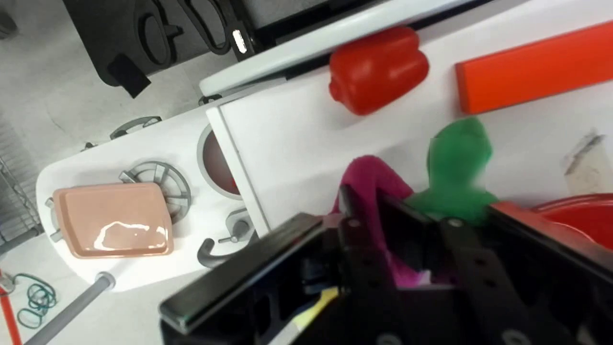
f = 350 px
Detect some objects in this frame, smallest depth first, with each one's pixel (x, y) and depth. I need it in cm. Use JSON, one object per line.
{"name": "green plush toy", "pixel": [457, 155], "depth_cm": 15.5}
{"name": "red toy bell pepper", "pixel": [368, 74], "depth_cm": 17.2}
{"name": "red bowl", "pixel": [590, 216], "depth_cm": 17.8}
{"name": "red rectangular block", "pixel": [575, 59], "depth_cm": 18.3}
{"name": "white toy stove", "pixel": [181, 153], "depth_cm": 64.6}
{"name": "pink rectangular tray", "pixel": [128, 220], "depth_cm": 67.8}
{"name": "teal cable", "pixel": [41, 296], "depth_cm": 136.3}

